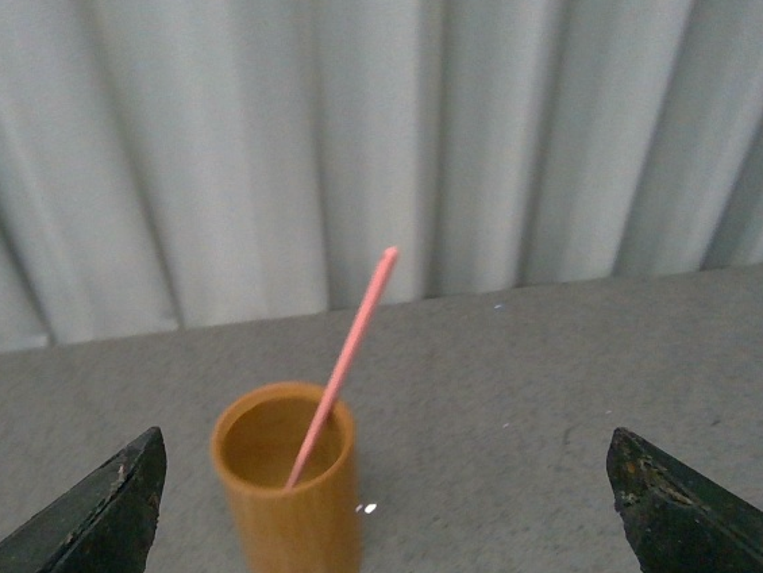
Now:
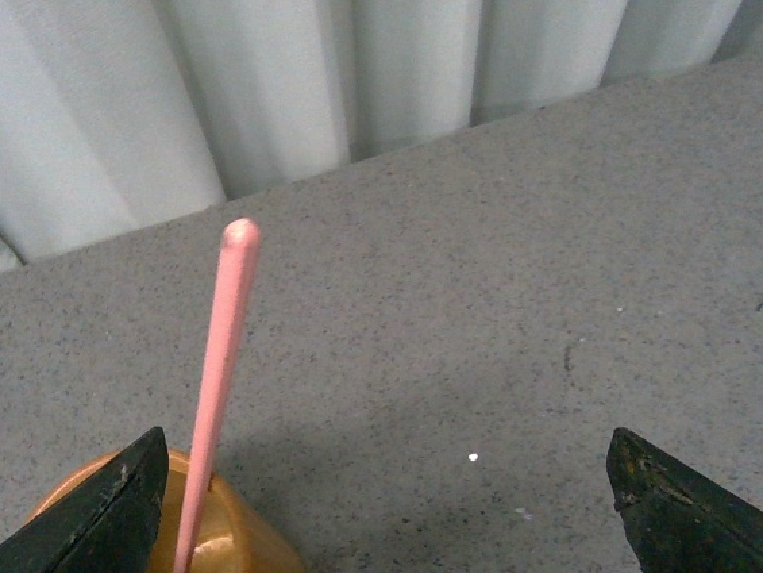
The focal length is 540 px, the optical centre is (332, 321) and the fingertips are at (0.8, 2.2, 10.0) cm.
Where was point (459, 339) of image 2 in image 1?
[488, 414]
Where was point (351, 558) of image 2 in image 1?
[393, 536]
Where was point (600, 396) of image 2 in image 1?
[588, 463]
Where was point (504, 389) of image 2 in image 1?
[517, 449]
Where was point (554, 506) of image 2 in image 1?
[546, 525]
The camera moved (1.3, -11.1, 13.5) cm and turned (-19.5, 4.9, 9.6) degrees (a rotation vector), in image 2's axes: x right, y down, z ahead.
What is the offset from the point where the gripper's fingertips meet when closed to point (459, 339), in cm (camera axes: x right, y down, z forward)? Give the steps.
Match in image 1: (488, 414)
Lens distortion: small
With the camera's turn undone = (488, 414) rotated by (19.5, -4.9, -9.6) degrees = (437, 206)
Disparity in y = 206 - 339 = -133 px
Pixels from centre = 206 - 321 = -115 px
Depth = (focal length * move down - pixels from centre * move ahead) / disparity = (540 * (-11.1) - (-115) * 13.5) / (-133) = (-5994 - (-1552.5)) / (-133) = -4441.5 / (-133) = 33.4 cm
Right of the camera = (x - centre x) * depth / focal length = (459 - 332) * 33.4 / 540 = 7.9 cm
Down from the camera = (y - centre y) * depth / focal length = (339 - 321) * 33.4 / 540 = 1.1 cm
From the fingertips = (right, down, depth) - fingertips = (7.9, 1.1, 33.4) - (0.8, 2.2, 10.0) = (7.1, -1.1, 23.4) cm
Between the fingers? no
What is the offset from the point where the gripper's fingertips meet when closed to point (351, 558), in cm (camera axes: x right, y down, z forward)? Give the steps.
Match in image 1: (393, 536)
Lens distortion: small
With the camera's turn undone = (393, 536) rotated by (19.5, -4.9, -9.6) degrees = (361, 334)
Disparity in y = 334 - 558 = -224 px
Pixels from centre = 334 - 321 = 13 px
Depth = (focal length * move down - pixels from centre * move ahead) / disparity = (540 * (-11.1) - 13 * 13.5) / (-224) = (-5994 - 175.5) / (-224) = -6169.5 / (-224) = 27.5 cm
Right of the camera = (x - centre x) * depth / focal length = (351 - 332) * 27.5 / 540 = 1.0 cm
Down from the camera = (y - centre y) * depth / focal length = (558 - 321) * 27.5 / 540 = 12.1 cm
From the fingertips = (right, down, depth) - fingertips = (1.0, 12.1, 27.5) - (0.8, 2.2, 10.0) = (0.2, 9.9, 17.5) cm
Between the fingers? no
